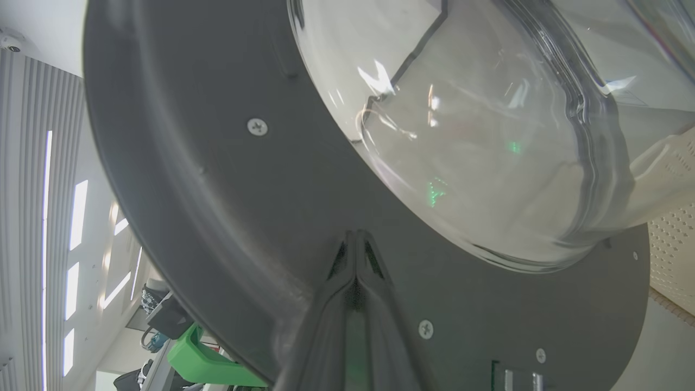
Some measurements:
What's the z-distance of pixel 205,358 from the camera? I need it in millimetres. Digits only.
203
